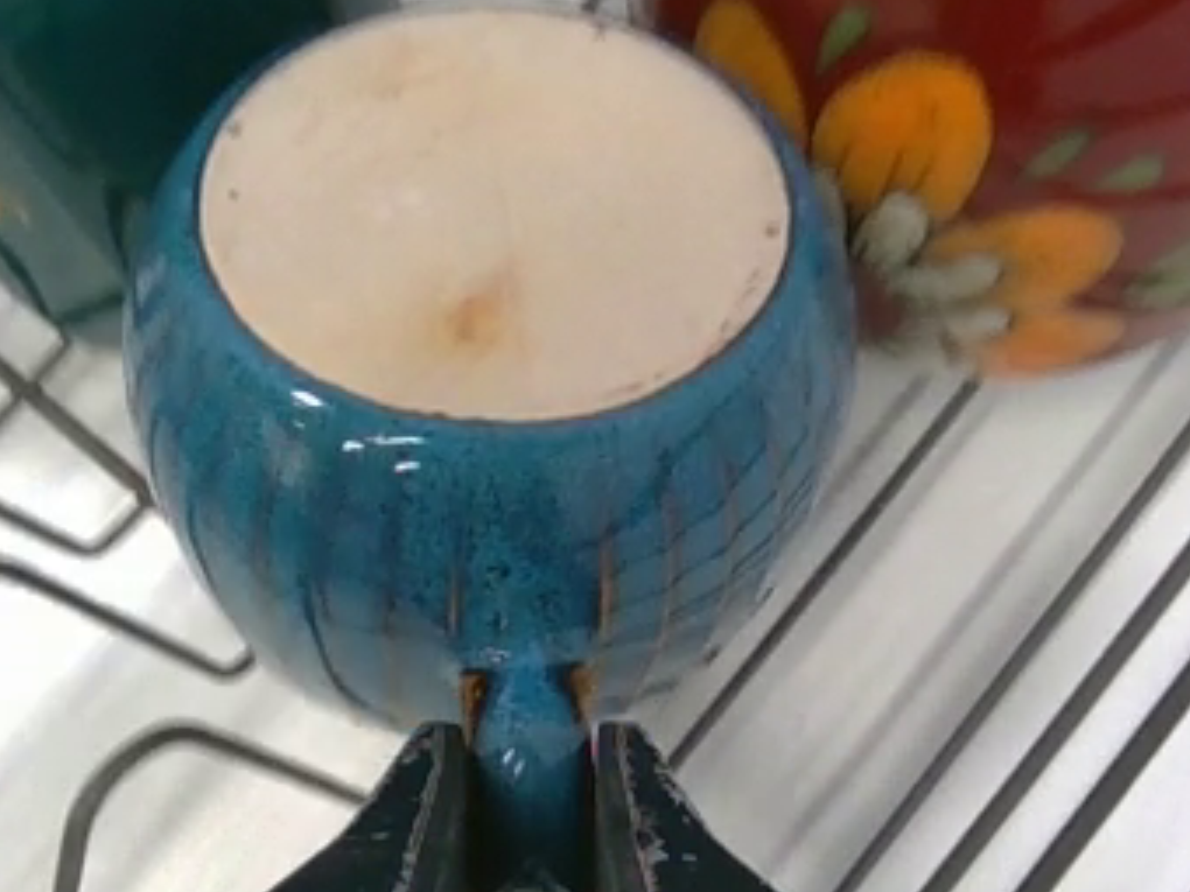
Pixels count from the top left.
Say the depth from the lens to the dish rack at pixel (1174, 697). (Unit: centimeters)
21.7 centimeters
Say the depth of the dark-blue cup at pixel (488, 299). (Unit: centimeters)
14.1 centimeters
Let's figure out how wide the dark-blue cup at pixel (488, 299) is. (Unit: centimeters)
7.7 centimeters
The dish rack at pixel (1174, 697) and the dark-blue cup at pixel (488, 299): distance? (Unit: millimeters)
137 millimeters
